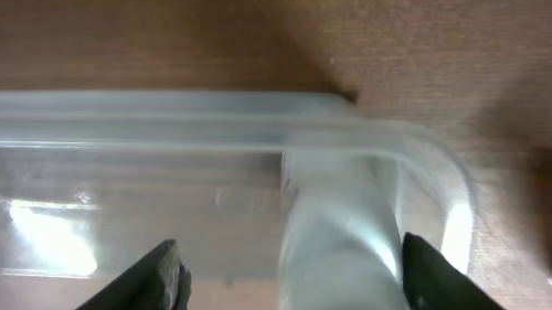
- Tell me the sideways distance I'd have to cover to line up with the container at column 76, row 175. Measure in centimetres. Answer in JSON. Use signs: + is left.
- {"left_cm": 11.3}
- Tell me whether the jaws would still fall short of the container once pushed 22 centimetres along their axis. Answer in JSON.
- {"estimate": false}
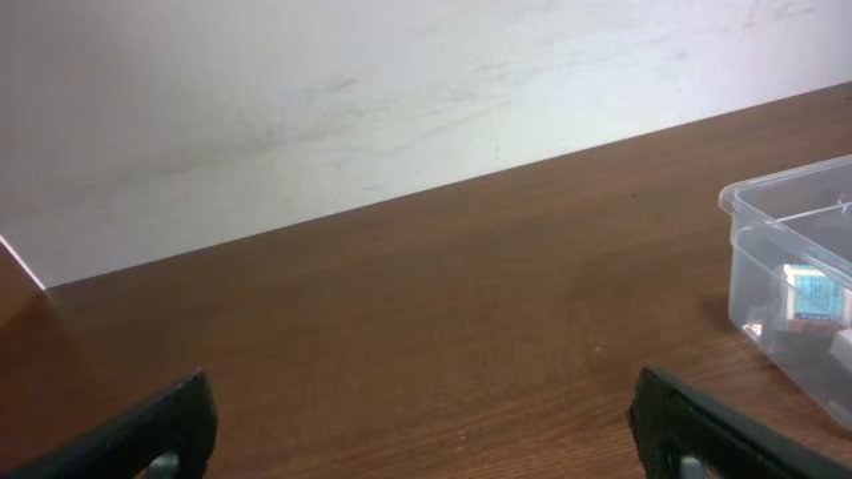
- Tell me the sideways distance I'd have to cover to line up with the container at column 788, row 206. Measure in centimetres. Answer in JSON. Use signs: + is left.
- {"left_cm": -23.4}
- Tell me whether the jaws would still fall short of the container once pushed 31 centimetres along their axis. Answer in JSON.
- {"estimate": false}
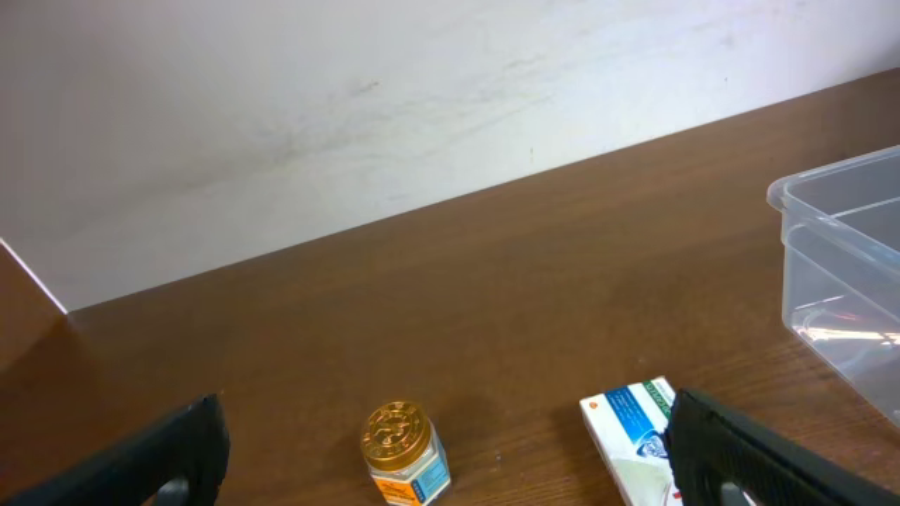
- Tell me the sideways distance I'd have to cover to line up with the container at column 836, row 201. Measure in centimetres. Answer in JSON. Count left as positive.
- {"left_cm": -22.8}
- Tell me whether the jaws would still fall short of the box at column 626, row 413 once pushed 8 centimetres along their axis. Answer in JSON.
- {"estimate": true}
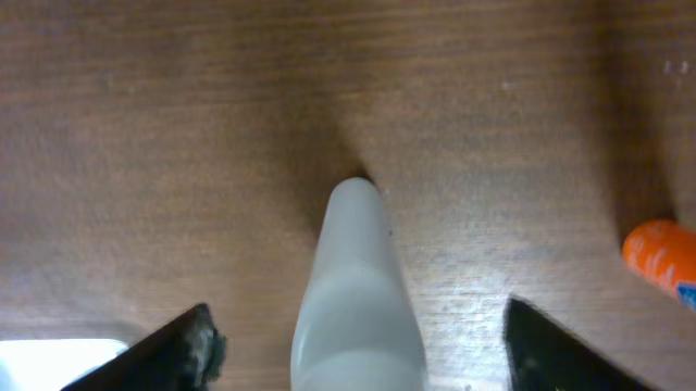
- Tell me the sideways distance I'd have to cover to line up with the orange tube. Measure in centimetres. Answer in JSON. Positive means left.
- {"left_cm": -13.8}
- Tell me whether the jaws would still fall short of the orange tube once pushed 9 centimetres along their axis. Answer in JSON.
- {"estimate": false}
